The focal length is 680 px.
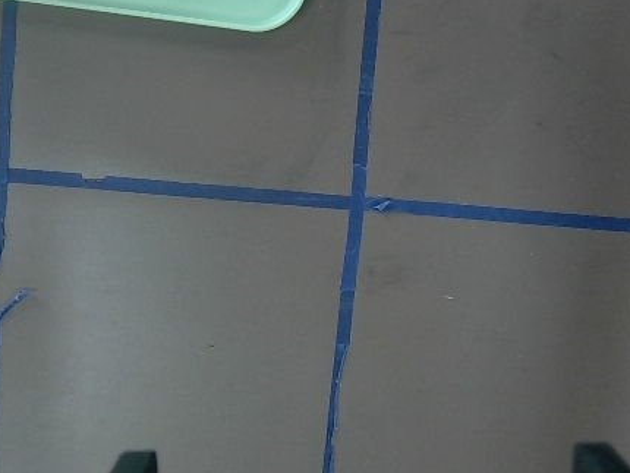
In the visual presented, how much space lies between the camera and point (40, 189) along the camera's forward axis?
1.504 feet

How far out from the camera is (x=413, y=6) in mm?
457

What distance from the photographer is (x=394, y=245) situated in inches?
18.76

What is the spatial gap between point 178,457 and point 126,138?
0.746 feet

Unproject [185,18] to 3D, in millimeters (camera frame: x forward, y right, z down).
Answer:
(440, -85, -143)

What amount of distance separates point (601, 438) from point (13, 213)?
44.7 cm

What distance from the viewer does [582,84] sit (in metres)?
0.470

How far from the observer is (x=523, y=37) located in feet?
1.522

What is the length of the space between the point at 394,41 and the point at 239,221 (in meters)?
0.162

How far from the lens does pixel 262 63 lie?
0.456 m

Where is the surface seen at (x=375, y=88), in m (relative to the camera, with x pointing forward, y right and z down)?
(0.463, 0.041, -0.101)

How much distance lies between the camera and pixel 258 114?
18.13 inches

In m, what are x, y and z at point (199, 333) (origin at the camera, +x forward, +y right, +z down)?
(0.476, -0.080, 0.067)

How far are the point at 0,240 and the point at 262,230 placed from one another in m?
0.178

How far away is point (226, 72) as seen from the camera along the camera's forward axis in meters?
0.456

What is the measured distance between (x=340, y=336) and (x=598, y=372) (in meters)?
0.190

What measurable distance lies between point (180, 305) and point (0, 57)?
0.671ft

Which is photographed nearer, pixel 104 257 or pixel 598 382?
pixel 104 257

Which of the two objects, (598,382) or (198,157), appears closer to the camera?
(198,157)

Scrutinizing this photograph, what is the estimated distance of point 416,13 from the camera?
0.458 meters
